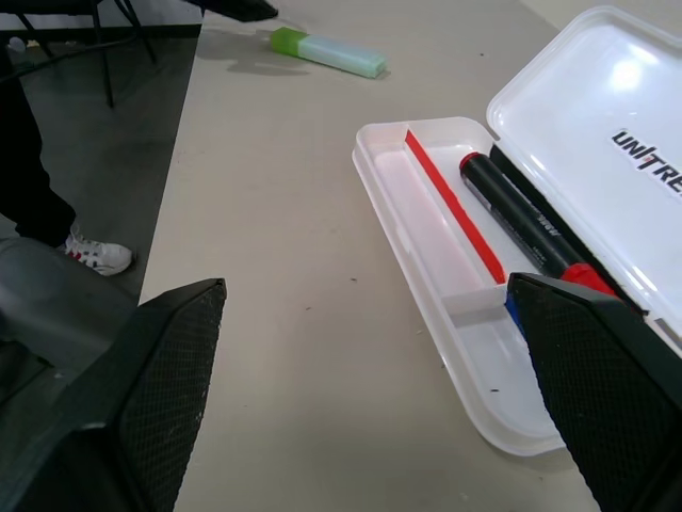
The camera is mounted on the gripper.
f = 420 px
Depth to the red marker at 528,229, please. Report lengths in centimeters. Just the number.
22.2
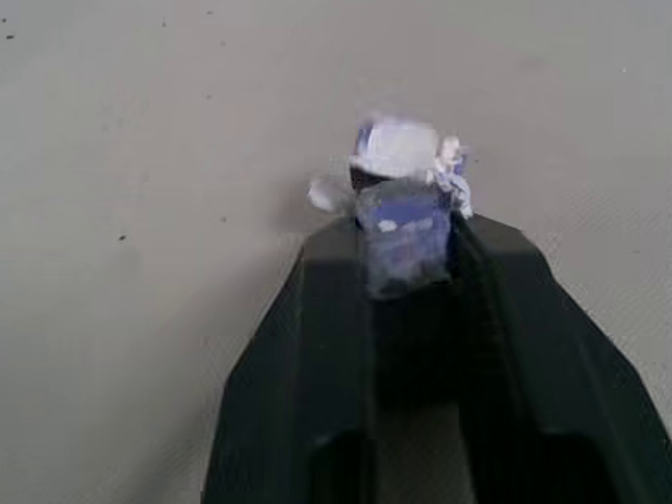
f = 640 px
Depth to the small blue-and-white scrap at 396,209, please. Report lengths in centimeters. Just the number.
8.8
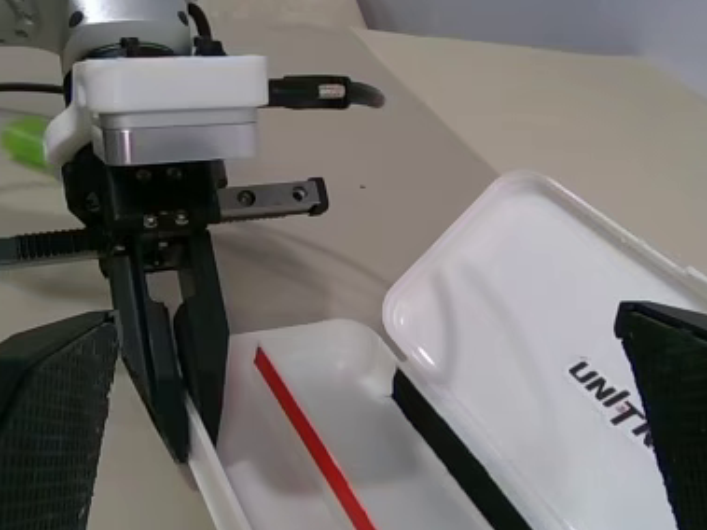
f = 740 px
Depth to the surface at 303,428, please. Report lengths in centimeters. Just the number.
27.3
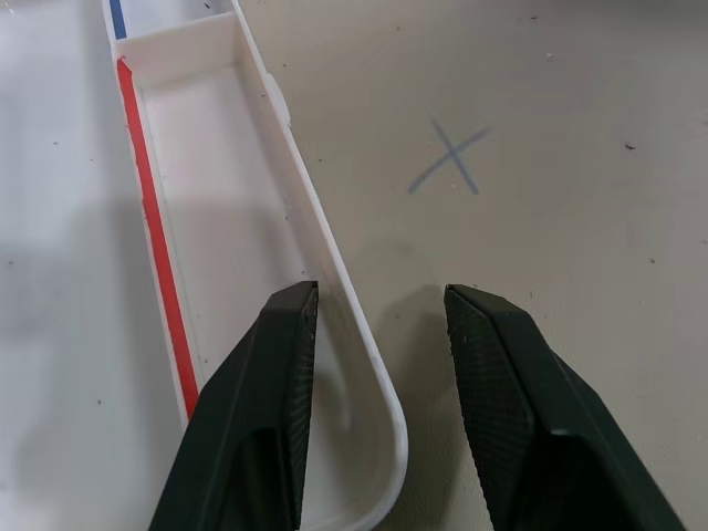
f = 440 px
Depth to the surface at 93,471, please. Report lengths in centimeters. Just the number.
10.0
